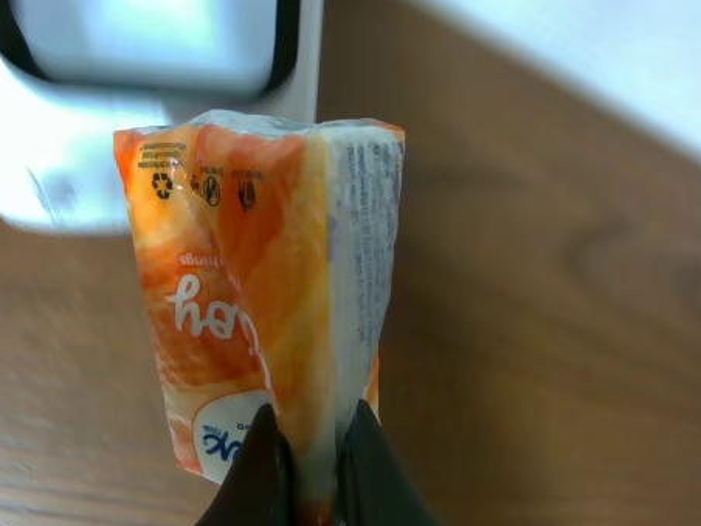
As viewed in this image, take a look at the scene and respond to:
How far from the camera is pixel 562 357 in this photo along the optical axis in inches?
10.46

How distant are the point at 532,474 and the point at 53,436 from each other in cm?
21.3

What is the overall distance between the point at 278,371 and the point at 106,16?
0.094 m

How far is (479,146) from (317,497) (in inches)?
8.24

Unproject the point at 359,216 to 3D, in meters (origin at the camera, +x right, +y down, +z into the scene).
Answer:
(0.001, -0.007, 0.079)

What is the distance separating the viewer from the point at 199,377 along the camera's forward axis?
0.101 m

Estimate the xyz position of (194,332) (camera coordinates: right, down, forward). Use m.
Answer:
(-0.031, 0.014, 0.098)

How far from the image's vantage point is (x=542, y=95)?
0.274m

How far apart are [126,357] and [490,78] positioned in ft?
0.704

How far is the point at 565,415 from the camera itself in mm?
264

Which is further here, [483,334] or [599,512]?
[599,512]

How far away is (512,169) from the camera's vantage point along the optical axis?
0.261m

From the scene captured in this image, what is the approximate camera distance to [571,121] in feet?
0.927

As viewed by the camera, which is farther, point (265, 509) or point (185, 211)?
point (185, 211)

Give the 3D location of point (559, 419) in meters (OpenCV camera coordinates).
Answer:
(0.104, 0.079, 0.261)

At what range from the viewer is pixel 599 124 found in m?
0.292

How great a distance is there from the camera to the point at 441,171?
0.790 ft

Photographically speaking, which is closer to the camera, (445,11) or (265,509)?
(265,509)

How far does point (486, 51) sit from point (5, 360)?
0.822 feet

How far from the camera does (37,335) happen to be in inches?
6.31

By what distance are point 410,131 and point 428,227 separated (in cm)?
4.5

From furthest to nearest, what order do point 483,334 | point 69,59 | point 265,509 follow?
1. point 483,334
2. point 69,59
3. point 265,509

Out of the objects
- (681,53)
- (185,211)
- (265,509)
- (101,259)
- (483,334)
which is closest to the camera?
(265,509)
